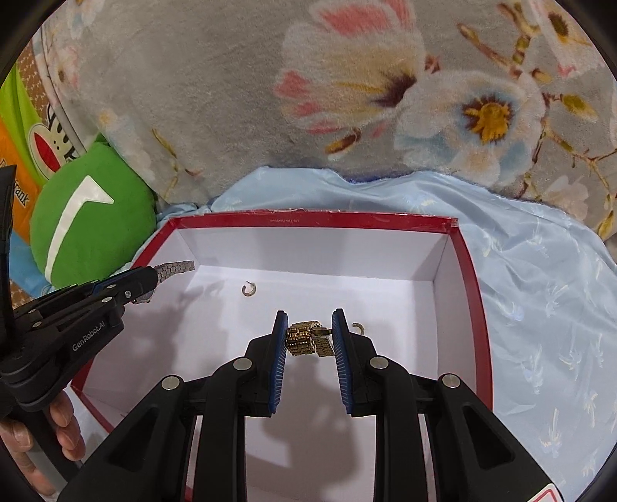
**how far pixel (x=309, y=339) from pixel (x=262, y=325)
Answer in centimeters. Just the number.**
14.1

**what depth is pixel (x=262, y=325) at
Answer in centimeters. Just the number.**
24.6

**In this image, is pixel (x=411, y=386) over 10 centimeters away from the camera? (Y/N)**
N

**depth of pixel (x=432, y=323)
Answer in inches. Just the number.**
8.3

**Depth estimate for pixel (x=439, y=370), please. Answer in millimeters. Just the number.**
175

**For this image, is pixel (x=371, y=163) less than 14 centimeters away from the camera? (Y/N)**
N

